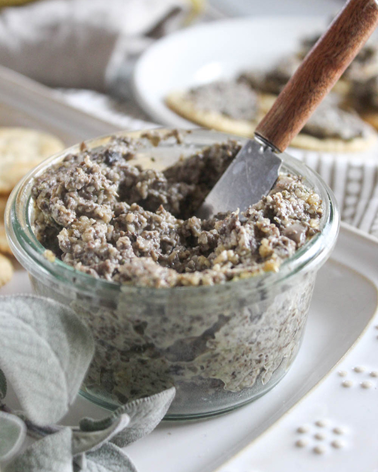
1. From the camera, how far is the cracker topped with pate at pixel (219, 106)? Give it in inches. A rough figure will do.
About 18 in from the camera.
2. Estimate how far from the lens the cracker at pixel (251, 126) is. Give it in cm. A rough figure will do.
I'd estimate 45 cm.
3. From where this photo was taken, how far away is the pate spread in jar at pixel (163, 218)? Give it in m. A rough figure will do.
Looks like 0.28 m.
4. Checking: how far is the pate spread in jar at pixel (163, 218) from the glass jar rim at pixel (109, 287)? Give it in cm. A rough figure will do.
I get 4 cm.
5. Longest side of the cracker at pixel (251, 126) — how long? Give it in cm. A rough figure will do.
Looks like 11 cm.
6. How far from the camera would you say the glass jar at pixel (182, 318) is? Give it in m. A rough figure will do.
It's roughly 0.25 m from the lens.
